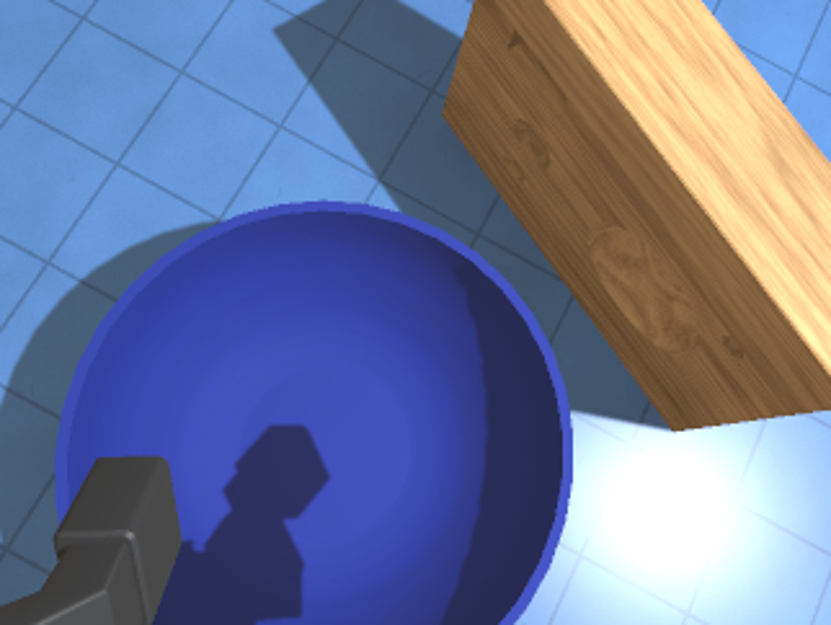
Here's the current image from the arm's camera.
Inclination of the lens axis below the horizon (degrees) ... 79 deg
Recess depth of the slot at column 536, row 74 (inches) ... 0.2 inches
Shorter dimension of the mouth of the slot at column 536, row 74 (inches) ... 0.5 inches
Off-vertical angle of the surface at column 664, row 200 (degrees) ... 0 deg
